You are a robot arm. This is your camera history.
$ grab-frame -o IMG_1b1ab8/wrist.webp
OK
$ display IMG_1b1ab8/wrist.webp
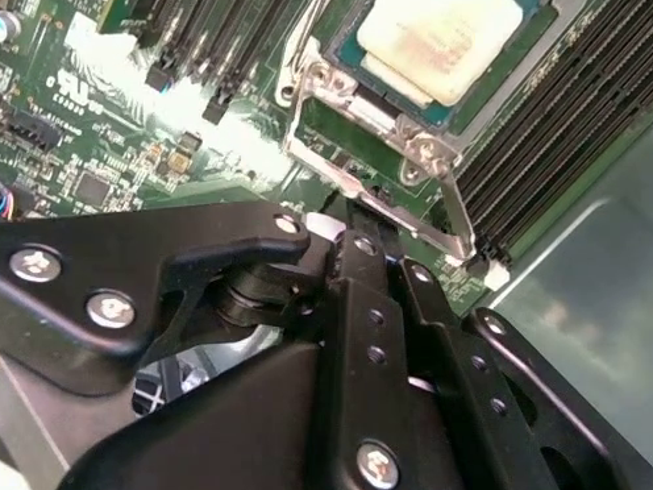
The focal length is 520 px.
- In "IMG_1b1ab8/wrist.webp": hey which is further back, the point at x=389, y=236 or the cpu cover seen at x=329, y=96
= cpu cover seen at x=329, y=96
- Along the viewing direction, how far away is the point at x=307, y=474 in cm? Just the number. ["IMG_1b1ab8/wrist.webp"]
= 6.3
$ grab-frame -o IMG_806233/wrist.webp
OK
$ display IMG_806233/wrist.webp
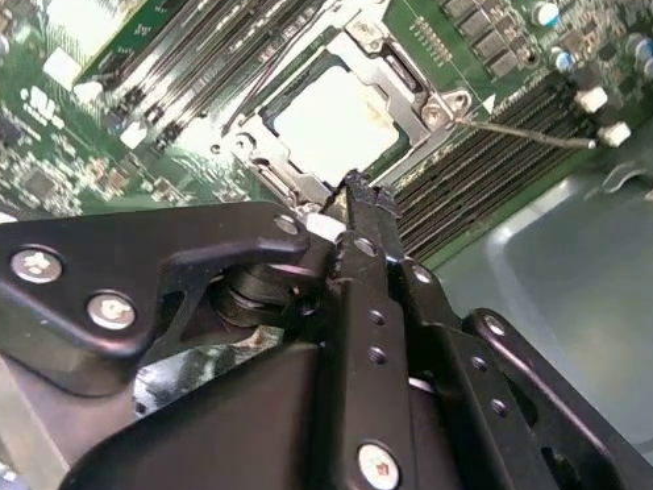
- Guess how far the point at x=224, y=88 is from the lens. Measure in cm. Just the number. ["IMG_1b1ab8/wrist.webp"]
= 17.6
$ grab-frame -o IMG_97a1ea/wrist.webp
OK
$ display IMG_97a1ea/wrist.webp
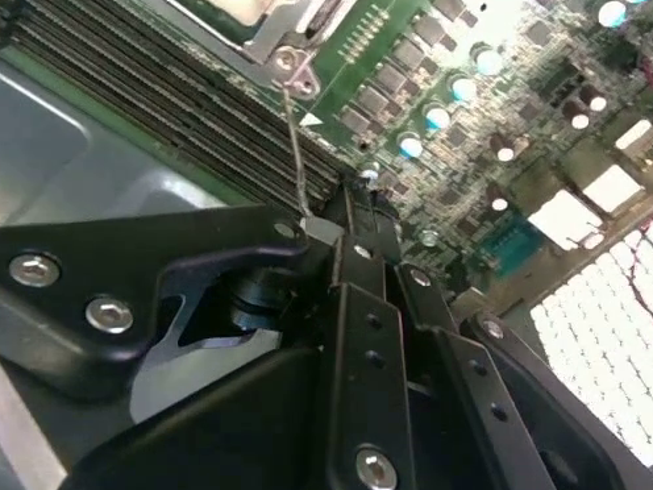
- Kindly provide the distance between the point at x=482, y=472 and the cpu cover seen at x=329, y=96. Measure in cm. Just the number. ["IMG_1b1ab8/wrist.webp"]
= 13.8
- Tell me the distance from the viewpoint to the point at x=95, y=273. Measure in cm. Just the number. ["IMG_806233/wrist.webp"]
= 7.4
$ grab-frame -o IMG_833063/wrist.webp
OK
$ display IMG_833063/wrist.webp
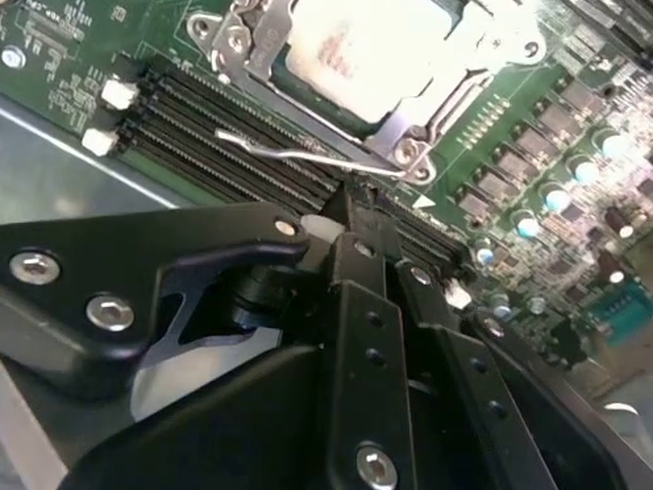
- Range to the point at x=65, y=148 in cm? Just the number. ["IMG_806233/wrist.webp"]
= 23.2
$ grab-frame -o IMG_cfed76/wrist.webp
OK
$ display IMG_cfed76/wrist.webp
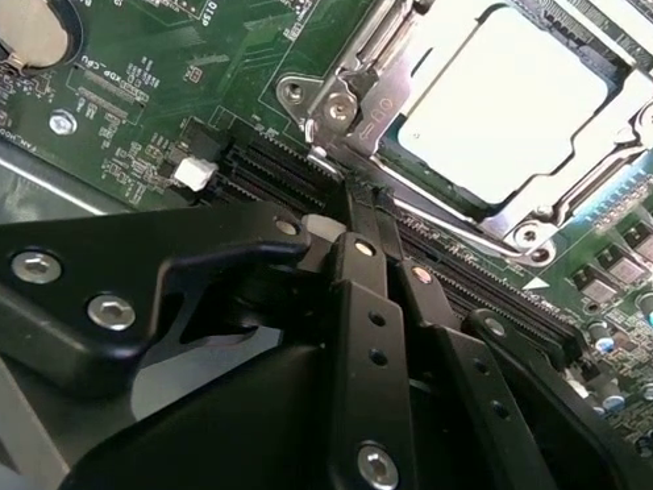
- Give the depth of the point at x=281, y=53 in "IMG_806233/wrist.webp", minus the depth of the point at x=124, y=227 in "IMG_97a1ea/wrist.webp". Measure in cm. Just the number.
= 12.4
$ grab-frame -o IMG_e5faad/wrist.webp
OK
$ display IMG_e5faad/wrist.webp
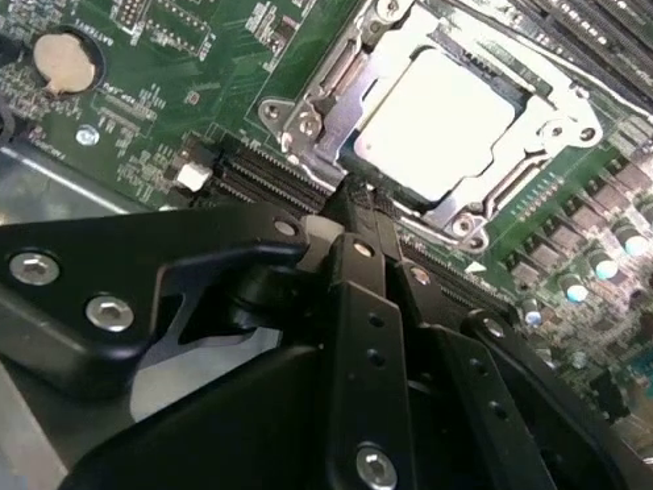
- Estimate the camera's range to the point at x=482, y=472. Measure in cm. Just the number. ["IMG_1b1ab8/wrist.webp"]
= 7.3
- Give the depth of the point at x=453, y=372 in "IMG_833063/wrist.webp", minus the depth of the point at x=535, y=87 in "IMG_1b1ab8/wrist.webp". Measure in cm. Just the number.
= -9.5
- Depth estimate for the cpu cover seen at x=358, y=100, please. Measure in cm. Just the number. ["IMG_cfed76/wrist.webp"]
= 13.9
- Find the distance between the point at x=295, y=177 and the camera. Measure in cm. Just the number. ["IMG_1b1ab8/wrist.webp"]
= 20.1
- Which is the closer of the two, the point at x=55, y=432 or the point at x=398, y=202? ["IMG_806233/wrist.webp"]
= point at x=55, y=432
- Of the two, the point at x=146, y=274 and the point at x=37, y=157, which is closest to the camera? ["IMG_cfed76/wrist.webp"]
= point at x=146, y=274
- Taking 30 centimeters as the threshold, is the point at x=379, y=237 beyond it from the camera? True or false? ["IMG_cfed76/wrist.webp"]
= False.
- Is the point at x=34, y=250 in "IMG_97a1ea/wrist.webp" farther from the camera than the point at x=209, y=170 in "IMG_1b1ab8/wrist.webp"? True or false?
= False.
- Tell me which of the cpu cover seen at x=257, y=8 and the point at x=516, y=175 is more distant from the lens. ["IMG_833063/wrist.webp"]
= point at x=516, y=175
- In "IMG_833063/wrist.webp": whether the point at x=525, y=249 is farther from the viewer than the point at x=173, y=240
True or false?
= True.
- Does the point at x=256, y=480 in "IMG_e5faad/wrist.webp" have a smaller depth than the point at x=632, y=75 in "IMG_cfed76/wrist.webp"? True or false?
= True.
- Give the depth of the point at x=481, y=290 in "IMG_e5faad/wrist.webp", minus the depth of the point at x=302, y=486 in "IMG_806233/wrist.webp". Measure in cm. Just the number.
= 15.3
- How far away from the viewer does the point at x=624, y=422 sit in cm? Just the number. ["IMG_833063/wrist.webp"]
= 19.8
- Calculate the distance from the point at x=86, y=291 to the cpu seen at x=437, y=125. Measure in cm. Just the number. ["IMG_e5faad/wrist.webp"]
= 13.1
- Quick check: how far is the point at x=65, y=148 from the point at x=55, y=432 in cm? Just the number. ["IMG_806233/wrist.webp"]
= 20.1
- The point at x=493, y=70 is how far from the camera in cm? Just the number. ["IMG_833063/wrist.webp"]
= 17.1
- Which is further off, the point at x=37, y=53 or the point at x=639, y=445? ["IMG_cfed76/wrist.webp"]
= point at x=639, y=445
